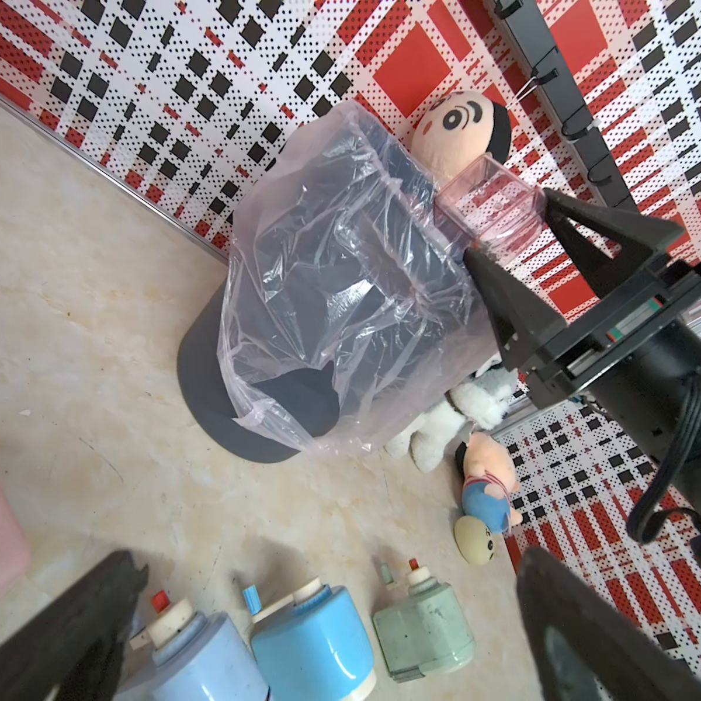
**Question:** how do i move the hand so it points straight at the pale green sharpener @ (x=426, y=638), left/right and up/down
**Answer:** right 0.099 m, down 0.327 m

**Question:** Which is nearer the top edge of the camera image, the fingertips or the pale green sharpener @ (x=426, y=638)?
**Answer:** the fingertips

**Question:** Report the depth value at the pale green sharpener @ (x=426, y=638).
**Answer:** 0.388 m

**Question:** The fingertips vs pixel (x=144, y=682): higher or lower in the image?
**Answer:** higher

